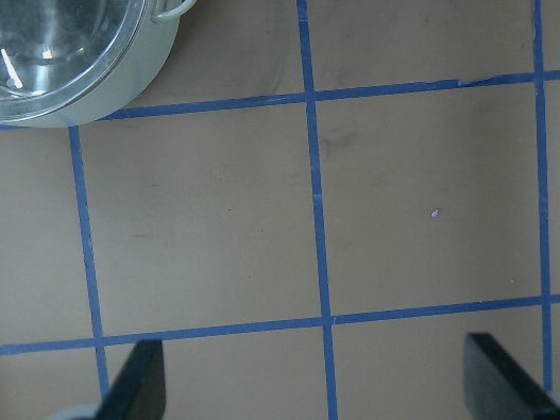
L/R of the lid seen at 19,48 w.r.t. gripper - Left
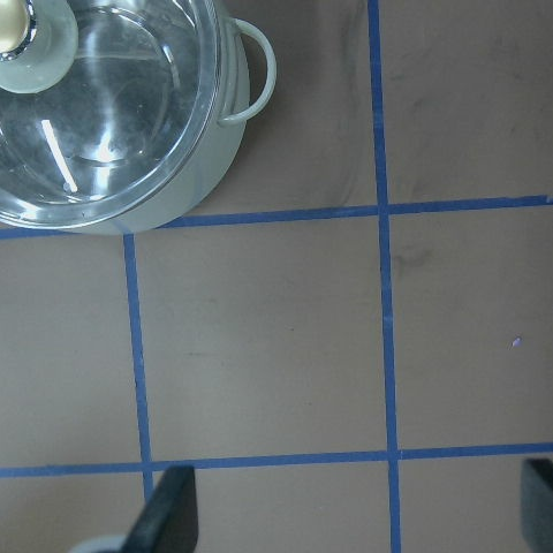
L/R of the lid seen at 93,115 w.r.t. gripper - Left
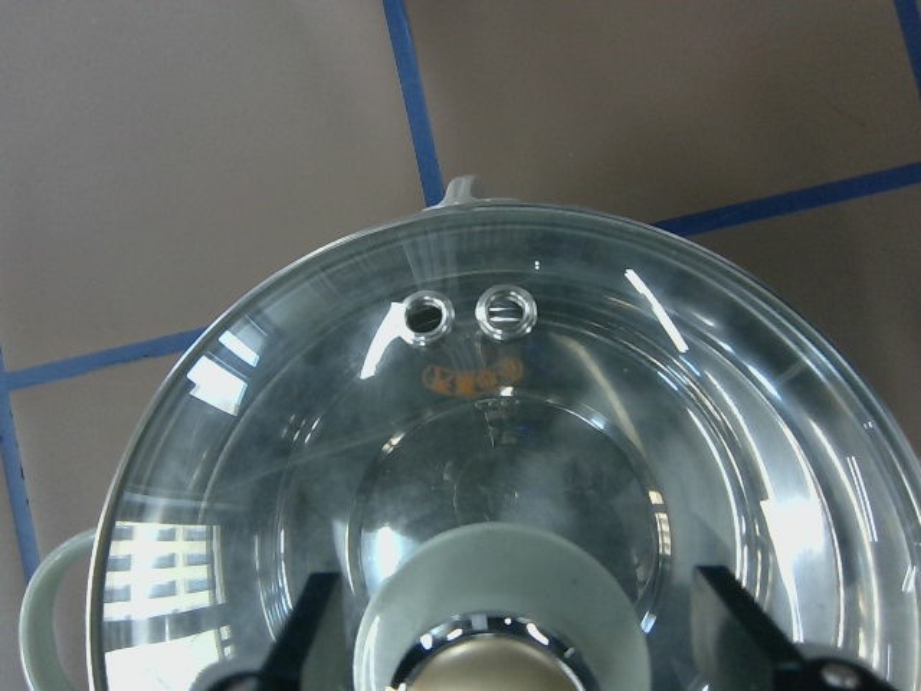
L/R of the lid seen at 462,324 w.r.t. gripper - Left
